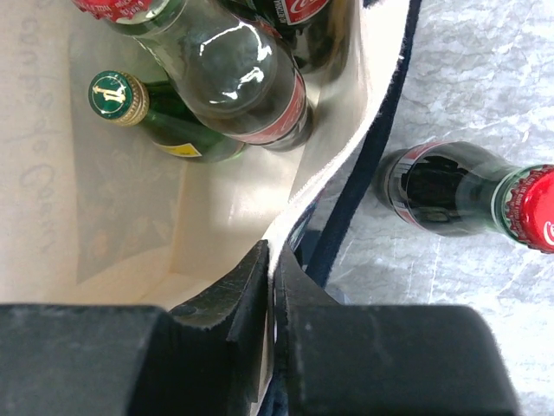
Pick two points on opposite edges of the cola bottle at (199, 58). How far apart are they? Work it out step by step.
Physical size: about 4.2 cm
Edges: (174, 86), (238, 17)
Size in pixels = sqrt((238 - 174)^2 + (86 - 17)^2) = 94 px
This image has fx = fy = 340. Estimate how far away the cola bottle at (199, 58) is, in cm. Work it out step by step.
Distance from the camera = focal length * physical size / size in pixels = 340 * 4.2 / 94 = 15.2 cm
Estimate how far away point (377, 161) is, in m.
0.33
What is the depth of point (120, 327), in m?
0.03
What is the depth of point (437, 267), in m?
0.35
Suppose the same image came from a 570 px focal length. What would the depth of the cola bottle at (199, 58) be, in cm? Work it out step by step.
Distance from the camera = focal length * physical size / size in pixels = 570 * 4.2 / 94 = 25.5 cm
